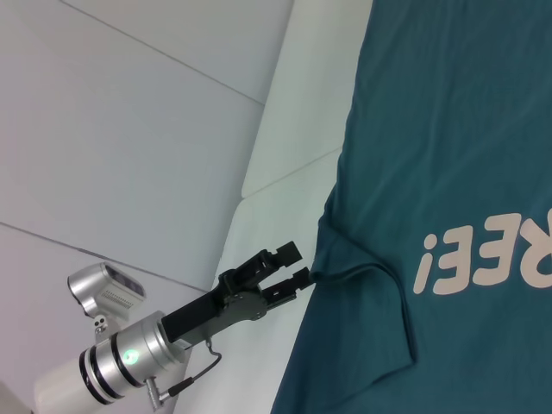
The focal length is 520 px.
Which sits in front relative to the camera, point <398, 279> or point <166, 53>?
=> point <398, 279>
Which sits in front relative to the camera, point <527, 378> or point <208, 106>?
=> point <527, 378>
Roughly how far is point <96, 184> from point <170, 220> in the actual scene (centimeters)?
=> 13.2 cm
Point <96, 184> — depth (centimeters)?
=> 84.6 cm
What's the z-distance of point <170, 220> from the camera (centimeters)?
=> 89.2 cm
How much distance separates the camera from point <135, 241> (centimeters)?
=> 86.8 cm
